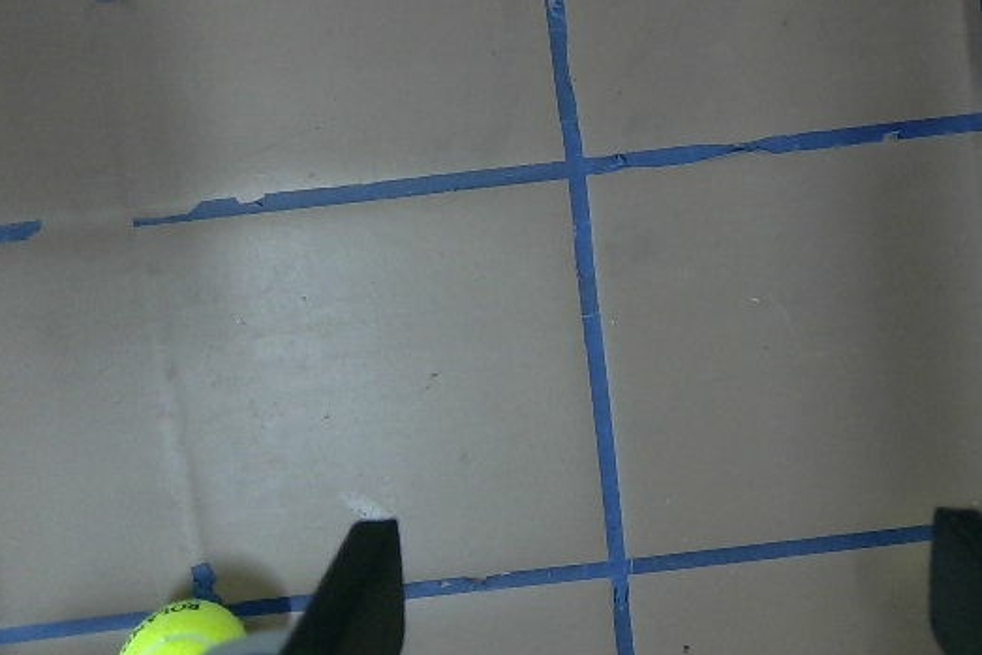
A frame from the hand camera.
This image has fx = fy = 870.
<question>left or right to line up w/ the tennis ball at pixel 184,629?</question>
<answer>left</answer>
<question>Tell me whether the tennis ball at pixel 184,629 is above or below the gripper axis in the wrist view, and how far.</question>
<answer>Shift 19 cm down to line up.</answer>
<question>how far do the fingers have to go forward to get to the tennis ball at pixel 184,629</question>
<answer>About 29 cm, forward only.</answer>
